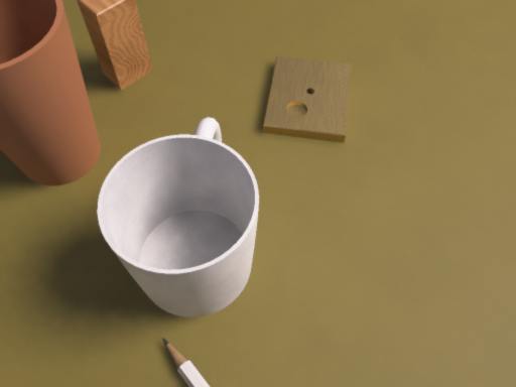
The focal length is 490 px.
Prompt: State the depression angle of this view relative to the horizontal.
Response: about 59°

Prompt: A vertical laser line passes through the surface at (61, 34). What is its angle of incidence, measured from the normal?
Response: about 85°

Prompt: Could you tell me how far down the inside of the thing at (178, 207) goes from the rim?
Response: about 6.6cm

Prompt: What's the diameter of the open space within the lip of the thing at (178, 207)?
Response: about 6.9cm

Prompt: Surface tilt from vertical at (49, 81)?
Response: about 6°

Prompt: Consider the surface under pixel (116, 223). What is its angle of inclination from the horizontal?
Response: about 87°

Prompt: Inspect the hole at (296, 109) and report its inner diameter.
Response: about 1.4cm

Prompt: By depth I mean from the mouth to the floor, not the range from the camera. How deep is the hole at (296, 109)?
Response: about 0.3cm

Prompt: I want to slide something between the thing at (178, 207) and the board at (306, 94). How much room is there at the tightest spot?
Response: about 4.7cm

